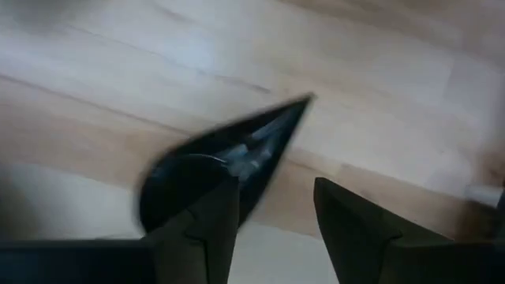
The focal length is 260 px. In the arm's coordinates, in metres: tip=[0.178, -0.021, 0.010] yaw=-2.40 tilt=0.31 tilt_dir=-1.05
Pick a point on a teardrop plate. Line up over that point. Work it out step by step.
Teardrop plate: at (236, 146)
Where the gripper would land: (271, 177)
Offset right in the picture ≈ -0.016 m
Offset up in the picture ≈ 0.016 m
Picture right, in the arm's axes = (cos(yaw), sin(yaw)) = (cos(-2.40), sin(-2.40)) = (-0.737, -0.675)
Picture up, in the arm's axes = (-sin(yaw), cos(yaw)) = (0.675, -0.737)
Move = offset right · picture right + offset up · picture up = -0.016 · (-0.737, -0.675) + 0.016 · (0.675, -0.737) = (0.023, -0.001) m
New position = tip + move = (0.178, -0.021) + (0.023, -0.001) = (0.201, -0.022) m
Length of the move = √(0.023² + (-0.001)²) = 0.023 m
Lined up before the move (within 0.02 m)? 0.023 ≥ 0.02, so no
